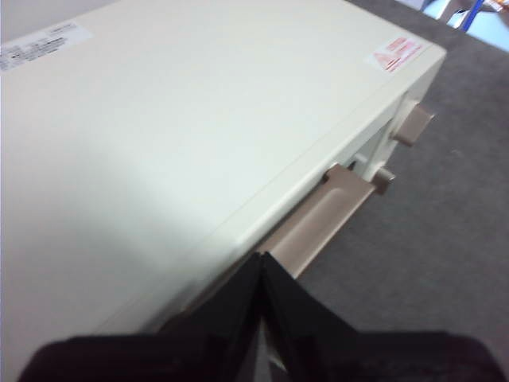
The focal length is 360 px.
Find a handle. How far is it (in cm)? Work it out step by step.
Pixel: (314, 227)
Opposite edges: (301, 206), (334, 235)
Span in pixels = √((334 - 301)² + (235 - 206)²) = 44 px
Actual span ≈ 2.3 cm
Distance = focal length × actual span / span in pixels = 360 × 2.3 / 44 = 18.8 cm
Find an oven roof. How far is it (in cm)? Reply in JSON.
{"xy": [199, 119], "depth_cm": 21.1}
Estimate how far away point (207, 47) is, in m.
0.255
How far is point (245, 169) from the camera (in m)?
0.191
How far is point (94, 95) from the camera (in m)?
0.217
